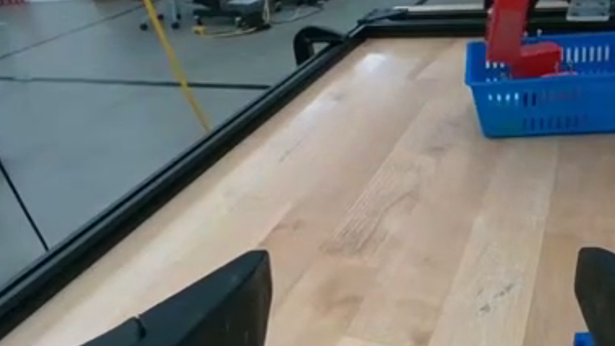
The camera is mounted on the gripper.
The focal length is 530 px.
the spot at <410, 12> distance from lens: 782 mm
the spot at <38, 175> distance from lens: 2581 mm
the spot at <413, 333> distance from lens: 277 mm
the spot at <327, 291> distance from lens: 321 mm
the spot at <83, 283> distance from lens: 378 mm
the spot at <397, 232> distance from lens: 356 mm
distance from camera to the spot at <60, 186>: 2432 mm
